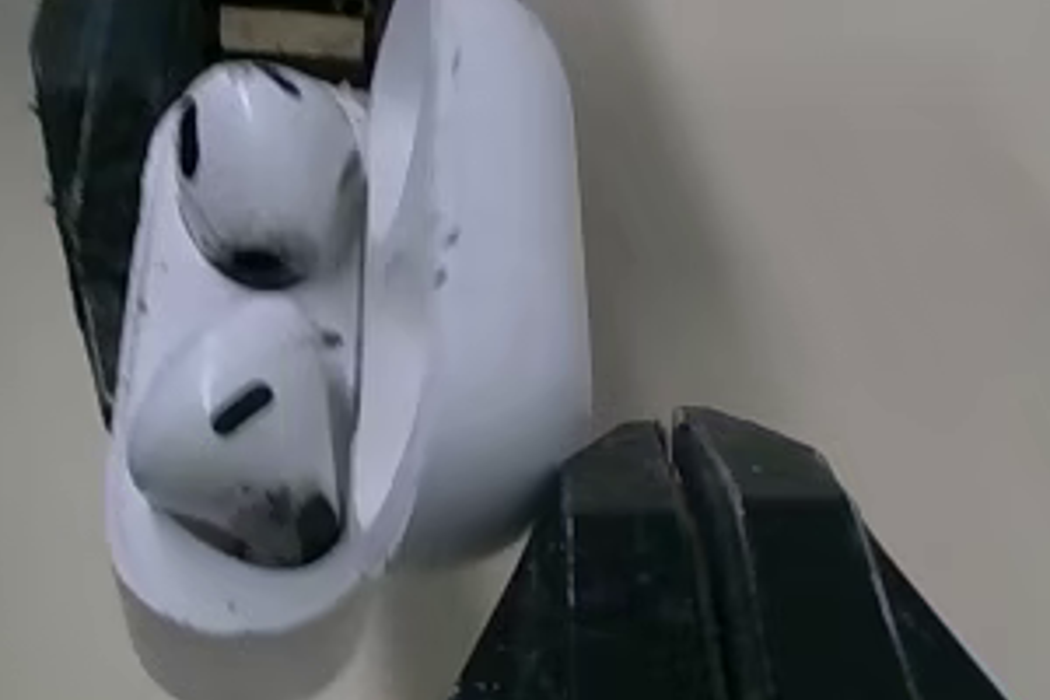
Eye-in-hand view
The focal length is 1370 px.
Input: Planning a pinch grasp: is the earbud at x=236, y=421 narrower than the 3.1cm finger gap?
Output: Yes.
